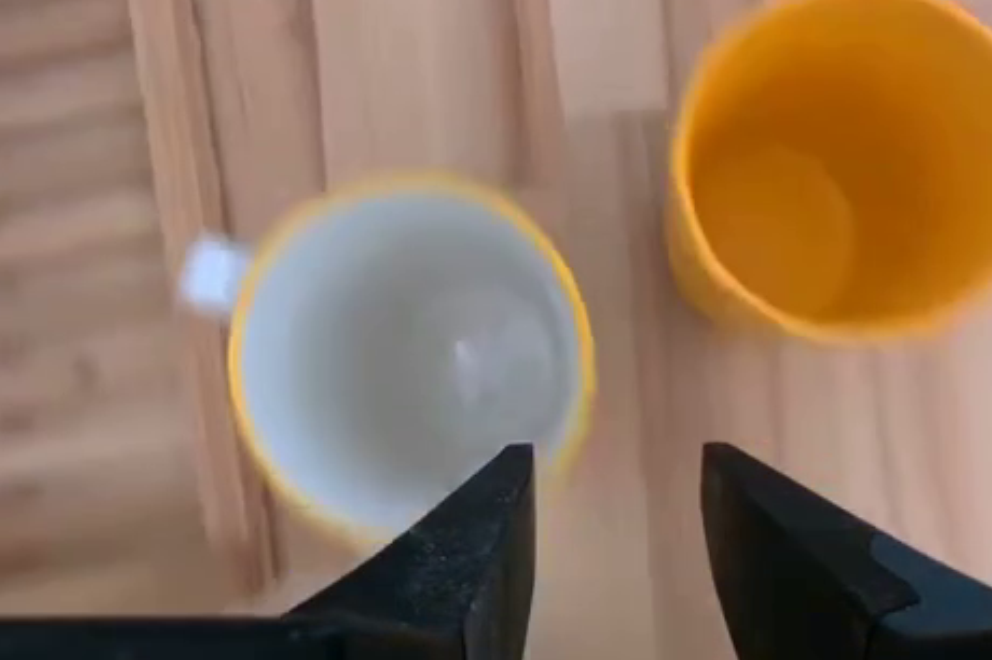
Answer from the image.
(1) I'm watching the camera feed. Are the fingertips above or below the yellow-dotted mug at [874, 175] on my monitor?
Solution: below
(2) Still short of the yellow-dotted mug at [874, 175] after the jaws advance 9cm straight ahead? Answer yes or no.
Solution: yes
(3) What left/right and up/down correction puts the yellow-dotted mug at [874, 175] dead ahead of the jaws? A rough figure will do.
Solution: right 9cm, up 3cm
